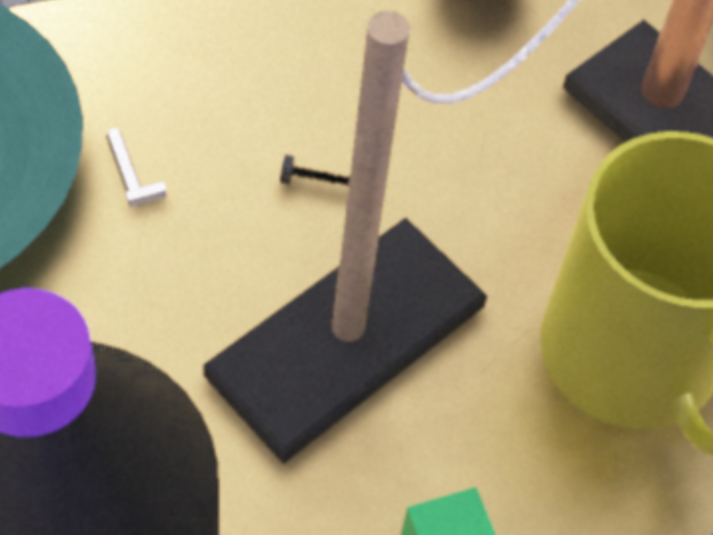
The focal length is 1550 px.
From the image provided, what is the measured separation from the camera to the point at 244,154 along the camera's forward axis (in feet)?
2.497

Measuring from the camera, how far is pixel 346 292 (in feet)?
2.163

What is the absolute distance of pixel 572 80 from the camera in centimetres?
78.3

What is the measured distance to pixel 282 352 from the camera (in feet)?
2.262

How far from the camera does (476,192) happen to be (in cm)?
75.9

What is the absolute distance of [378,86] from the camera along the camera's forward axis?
536 mm
